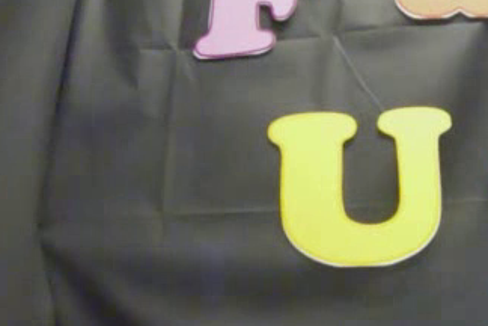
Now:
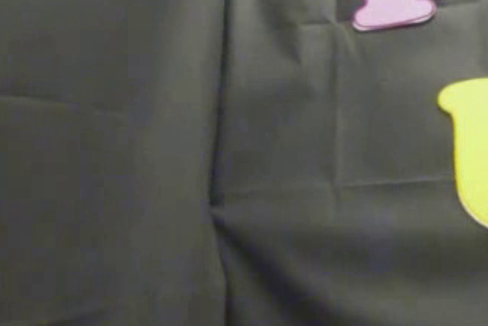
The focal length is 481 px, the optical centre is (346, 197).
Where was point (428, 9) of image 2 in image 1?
[268, 42]
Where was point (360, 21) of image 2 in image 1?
[200, 50]
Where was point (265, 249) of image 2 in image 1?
[92, 274]
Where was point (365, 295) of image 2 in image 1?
[189, 322]
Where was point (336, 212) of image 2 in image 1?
[161, 238]
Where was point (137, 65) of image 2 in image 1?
out of view
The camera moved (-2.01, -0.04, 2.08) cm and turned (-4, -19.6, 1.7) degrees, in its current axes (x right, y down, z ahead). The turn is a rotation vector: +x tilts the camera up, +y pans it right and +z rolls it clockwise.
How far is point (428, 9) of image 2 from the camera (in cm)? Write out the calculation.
Same point in image 1: (268, 42)
Lens distortion: too large to triangulate
Estimated depth ≈ 95.1 cm
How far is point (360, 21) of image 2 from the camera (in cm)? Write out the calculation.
Same point in image 1: (200, 50)
Lens distortion: too large to triangulate
Estimated depth ≈ 100.3 cm
